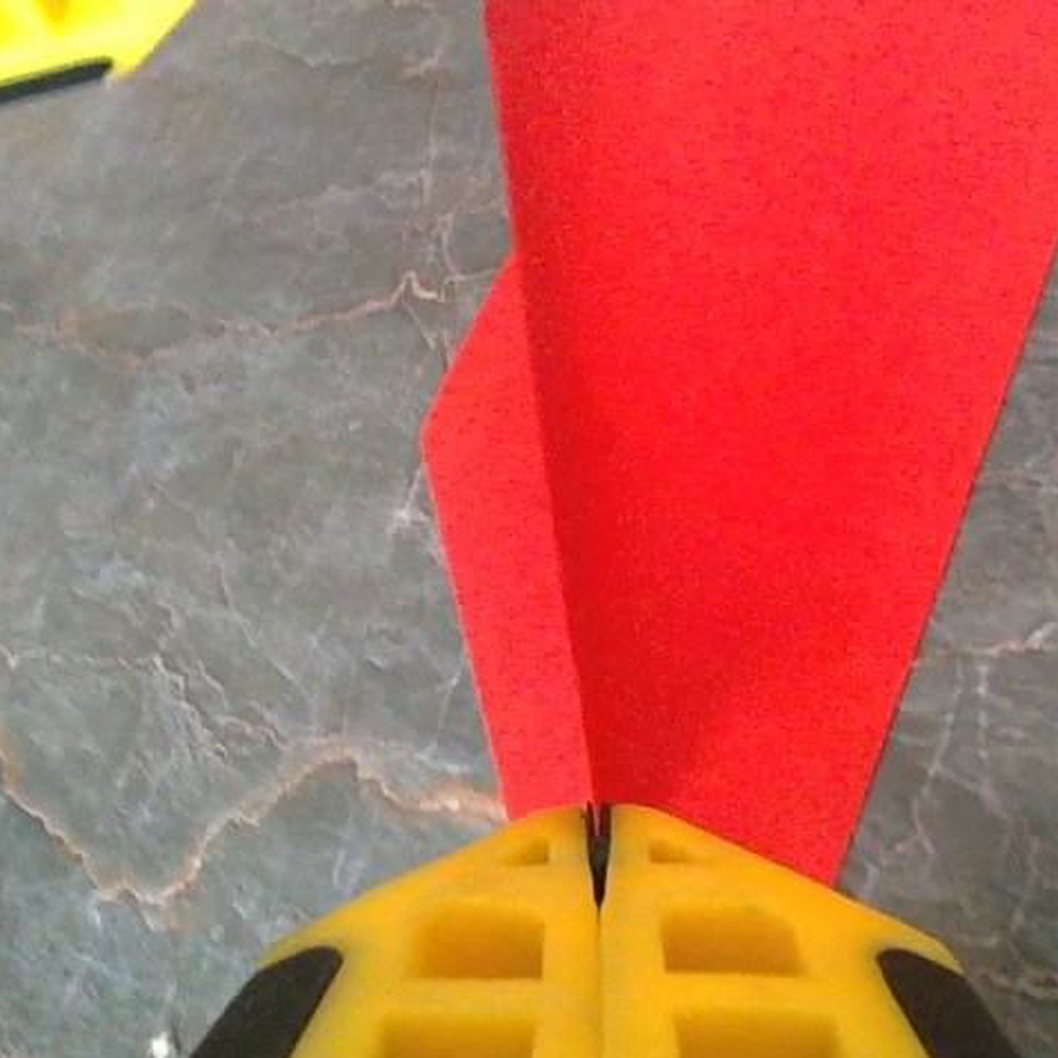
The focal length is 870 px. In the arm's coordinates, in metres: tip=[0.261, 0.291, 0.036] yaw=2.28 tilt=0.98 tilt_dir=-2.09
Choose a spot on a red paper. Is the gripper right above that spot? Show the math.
Red paper: at (792, 210)
Spot straight below the gripper: (685, 866)
Error right in the picture ≈ 0.025 m
Error up in the picture ≈ 0.096 m
Picture right, in the arm's axes = (cos(yaw), sin(yaw)) = (cos(2.28), sin(2.28)) = (-0.651, 0.759)
Picture up, in the arm's axes = (-sin(yaw), cos(yaw)) = (-0.759, -0.651)
Move = error right × picture right + error up × picture up = 0.025 × (-0.651, 0.759) + 0.096 × (-0.759, -0.651) = (-0.089, -0.044) m
Goal = tip + move = (0.261, 0.291) + (-0.089, -0.044) = (0.172, 0.247) m
Distance to move = √((-0.089)² + (-0.044)²) = 0.099 m
Lined up (within 0.02 m)? 0.099 ≥ 0.02, so no
